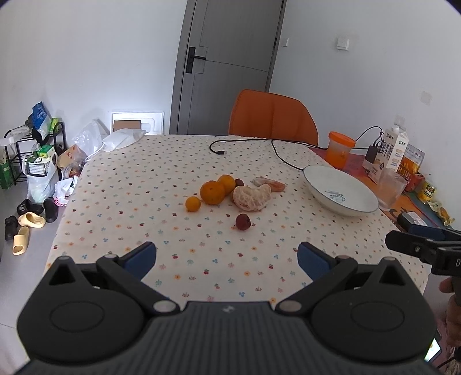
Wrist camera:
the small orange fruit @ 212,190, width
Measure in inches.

1.7 inches

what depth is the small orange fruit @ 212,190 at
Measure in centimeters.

36.4 centimeters

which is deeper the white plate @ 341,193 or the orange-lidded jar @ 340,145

the orange-lidded jar

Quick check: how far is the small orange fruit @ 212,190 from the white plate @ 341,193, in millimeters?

347 millimeters

